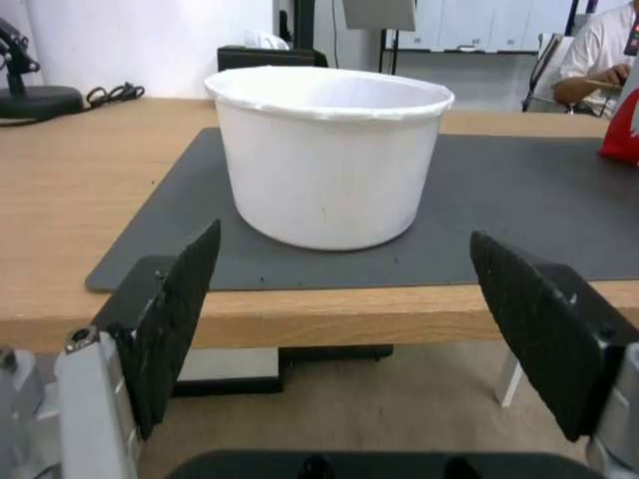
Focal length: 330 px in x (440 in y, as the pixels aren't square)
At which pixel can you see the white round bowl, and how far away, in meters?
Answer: 327,167, 0.24 m
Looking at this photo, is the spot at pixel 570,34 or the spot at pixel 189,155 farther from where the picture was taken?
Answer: The spot at pixel 570,34.
